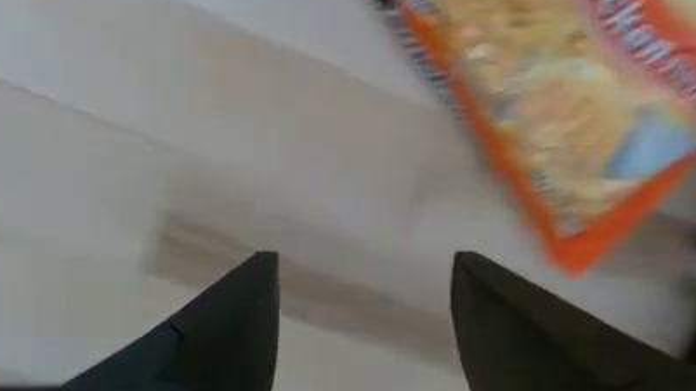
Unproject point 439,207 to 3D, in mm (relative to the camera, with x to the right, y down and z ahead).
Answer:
(34, 4, 209)

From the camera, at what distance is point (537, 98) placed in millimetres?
170

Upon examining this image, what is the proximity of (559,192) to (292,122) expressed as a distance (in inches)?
3.55

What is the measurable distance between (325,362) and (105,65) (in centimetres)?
13.2

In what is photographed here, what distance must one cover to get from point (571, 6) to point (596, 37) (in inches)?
0.46

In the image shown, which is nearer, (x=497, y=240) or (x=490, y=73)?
(x=490, y=73)

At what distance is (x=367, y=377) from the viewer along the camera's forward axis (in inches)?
8.72

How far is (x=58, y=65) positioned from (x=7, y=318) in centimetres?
8.8

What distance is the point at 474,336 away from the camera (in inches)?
3.70

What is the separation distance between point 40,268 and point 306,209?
9.2 centimetres

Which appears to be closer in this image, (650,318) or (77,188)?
(77,188)

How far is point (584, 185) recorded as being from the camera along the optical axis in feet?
0.601

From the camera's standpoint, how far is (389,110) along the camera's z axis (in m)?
0.195

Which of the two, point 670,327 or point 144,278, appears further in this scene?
point 670,327

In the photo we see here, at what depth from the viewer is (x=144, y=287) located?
0.193 metres

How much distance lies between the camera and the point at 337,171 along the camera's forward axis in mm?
197

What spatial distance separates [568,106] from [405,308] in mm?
95

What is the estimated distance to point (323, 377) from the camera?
217 millimetres

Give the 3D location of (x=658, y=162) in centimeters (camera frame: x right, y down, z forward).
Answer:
(9.9, -1.1, 18.3)

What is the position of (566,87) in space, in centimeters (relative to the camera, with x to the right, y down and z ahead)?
(6.5, -3.2, 16.8)

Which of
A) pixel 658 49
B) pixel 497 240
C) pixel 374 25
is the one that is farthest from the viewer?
pixel 497 240

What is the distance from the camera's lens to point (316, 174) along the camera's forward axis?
0.196m

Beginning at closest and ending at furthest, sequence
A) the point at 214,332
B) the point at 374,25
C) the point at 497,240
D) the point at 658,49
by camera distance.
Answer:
the point at 214,332 < the point at 658,49 < the point at 374,25 < the point at 497,240
